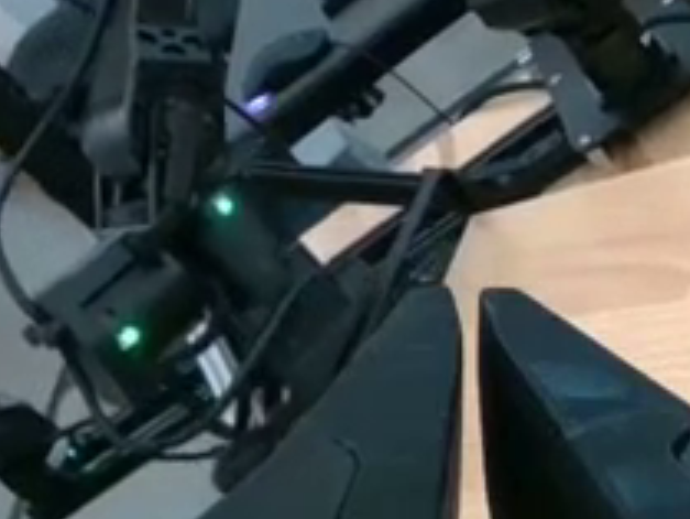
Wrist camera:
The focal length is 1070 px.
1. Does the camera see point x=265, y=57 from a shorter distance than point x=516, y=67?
no
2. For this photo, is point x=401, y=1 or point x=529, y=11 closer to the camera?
point x=529, y=11
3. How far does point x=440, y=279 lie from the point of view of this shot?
0.519 metres
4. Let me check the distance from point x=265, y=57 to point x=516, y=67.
0.339 metres
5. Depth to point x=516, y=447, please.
0.087 metres
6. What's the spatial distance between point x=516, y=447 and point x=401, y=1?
0.989 metres
